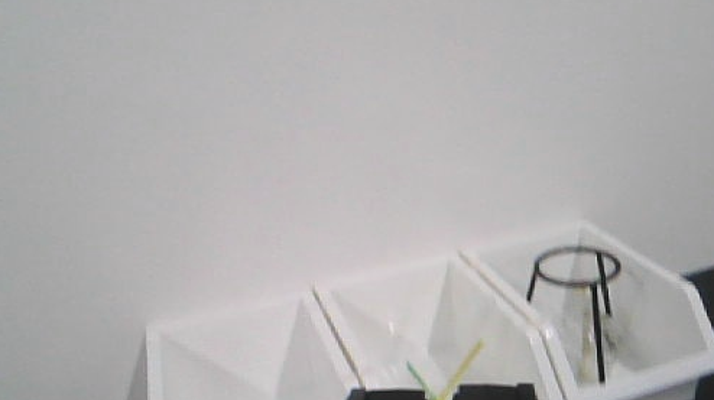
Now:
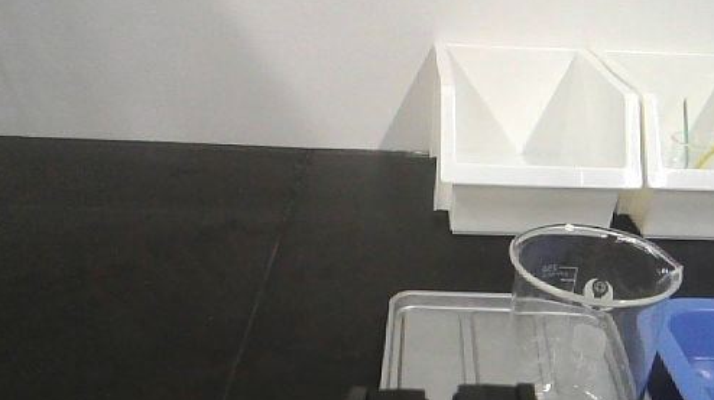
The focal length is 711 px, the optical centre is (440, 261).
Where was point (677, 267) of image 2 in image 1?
out of view
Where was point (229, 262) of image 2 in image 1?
out of view
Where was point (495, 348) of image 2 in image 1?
out of view
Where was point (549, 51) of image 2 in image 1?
[274, 302]
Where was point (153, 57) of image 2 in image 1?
out of view
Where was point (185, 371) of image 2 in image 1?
out of view
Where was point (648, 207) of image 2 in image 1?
out of view
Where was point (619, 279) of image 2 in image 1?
out of view
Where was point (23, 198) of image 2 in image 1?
out of view
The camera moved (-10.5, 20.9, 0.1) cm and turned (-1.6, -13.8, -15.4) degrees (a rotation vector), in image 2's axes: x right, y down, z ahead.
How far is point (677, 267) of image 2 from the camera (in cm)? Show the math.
In image 1: out of view, so can't triangulate
Depth ≈ 32.5 cm
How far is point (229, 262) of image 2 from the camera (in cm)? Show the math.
In image 1: out of view, so can't triangulate
Depth ≈ 52.0 cm
